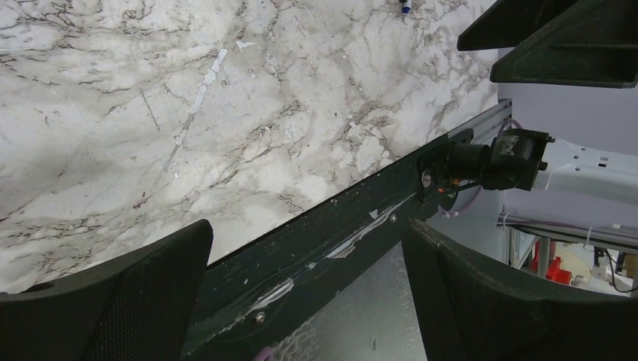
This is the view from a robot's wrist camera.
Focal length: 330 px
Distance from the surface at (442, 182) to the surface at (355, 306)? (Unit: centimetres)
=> 26.7 centimetres.
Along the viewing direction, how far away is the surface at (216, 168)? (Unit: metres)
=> 0.281 metres.
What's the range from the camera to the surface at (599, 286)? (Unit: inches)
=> 47.6 inches.
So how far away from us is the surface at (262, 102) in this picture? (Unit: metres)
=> 0.305 metres.
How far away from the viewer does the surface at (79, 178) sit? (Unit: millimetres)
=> 214 millimetres.
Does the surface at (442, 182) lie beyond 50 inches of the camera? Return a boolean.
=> False
